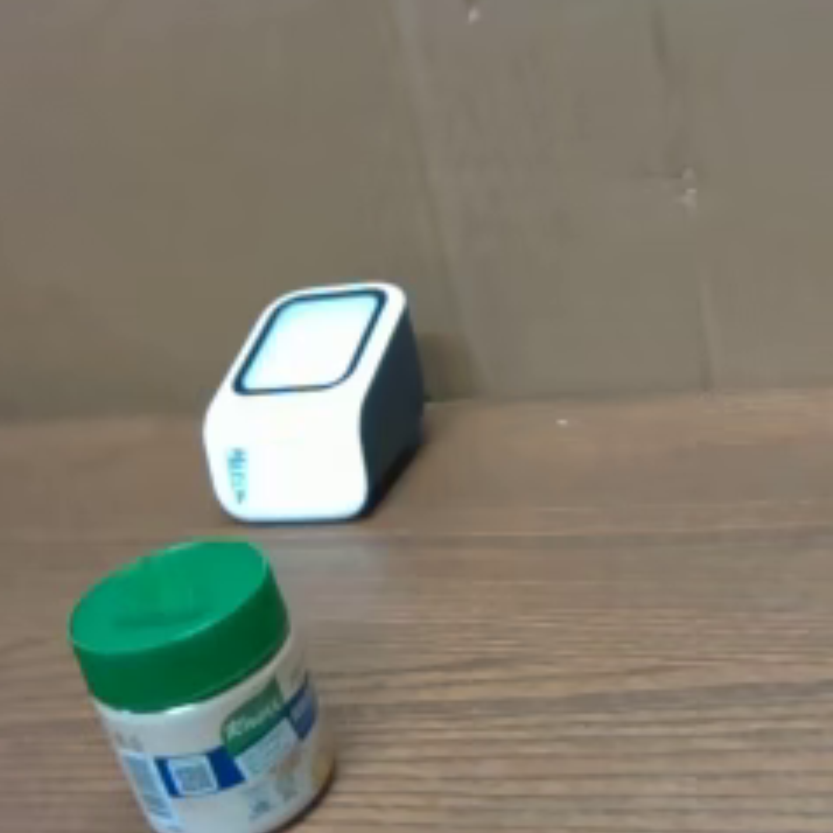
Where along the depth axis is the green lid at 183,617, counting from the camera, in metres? Roughly 0.350 m.
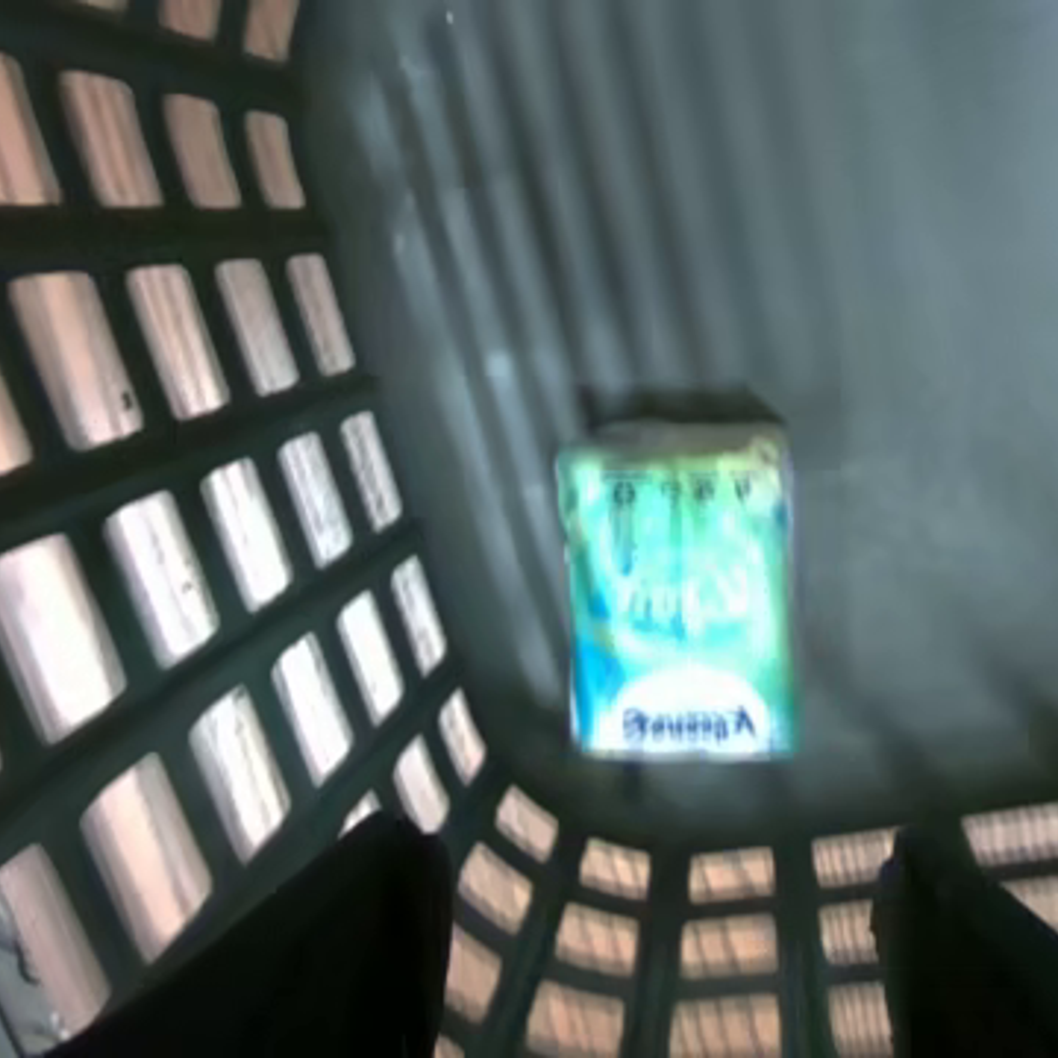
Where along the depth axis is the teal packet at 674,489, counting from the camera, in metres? Roughly 0.204 m.
